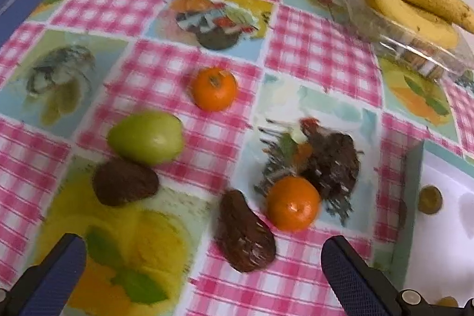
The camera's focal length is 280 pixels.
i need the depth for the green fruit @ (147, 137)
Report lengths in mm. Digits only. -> 178
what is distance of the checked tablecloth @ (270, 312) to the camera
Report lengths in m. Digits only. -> 0.161
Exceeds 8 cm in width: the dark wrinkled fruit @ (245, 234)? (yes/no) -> No
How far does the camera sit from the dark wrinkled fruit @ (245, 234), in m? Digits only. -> 0.158
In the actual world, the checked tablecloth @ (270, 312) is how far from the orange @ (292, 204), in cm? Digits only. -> 7.4
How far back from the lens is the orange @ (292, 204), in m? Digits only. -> 0.166
